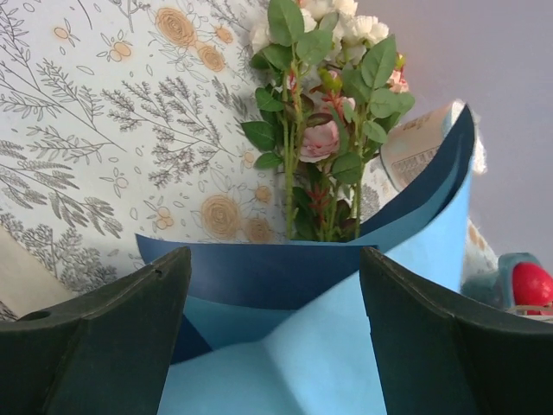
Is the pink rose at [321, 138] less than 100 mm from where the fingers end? no
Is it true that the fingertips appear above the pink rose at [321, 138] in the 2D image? no
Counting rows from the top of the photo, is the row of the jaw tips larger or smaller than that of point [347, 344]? smaller
